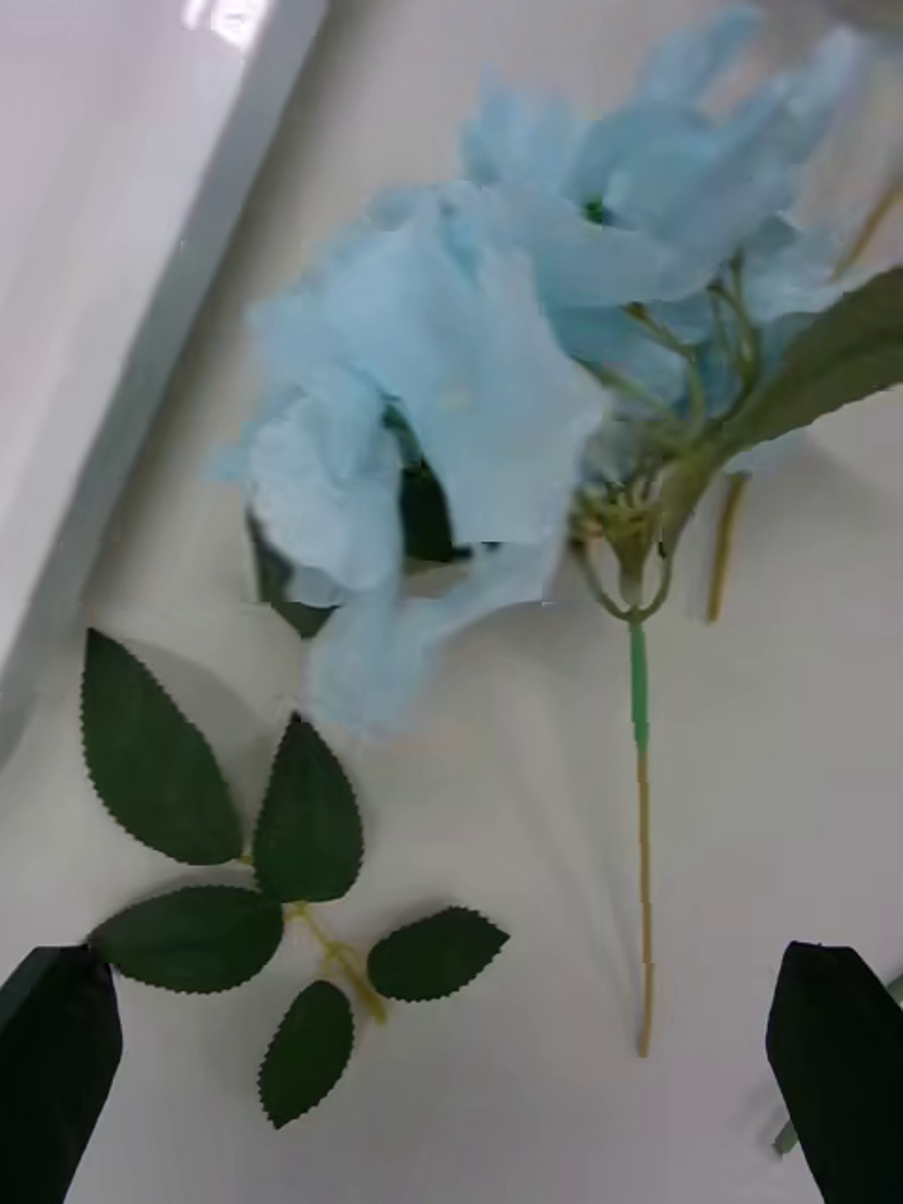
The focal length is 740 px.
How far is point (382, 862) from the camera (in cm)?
23.2
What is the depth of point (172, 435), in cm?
20.4
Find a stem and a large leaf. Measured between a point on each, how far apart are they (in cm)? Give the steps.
Stem: pixel (638, 642), depth ≈ 23.3 cm
Large leaf: pixel (140, 755), depth ≈ 21.4 cm
Gap in the image plane ≈ 15.3 cm
Depth gap = 23.3 - 21.4 = 1.9 cm
Distance = √(gap in the image plane² + depth gap²) = √(15.3² + 1.9²) = 15.4 cm
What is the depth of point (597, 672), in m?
0.233
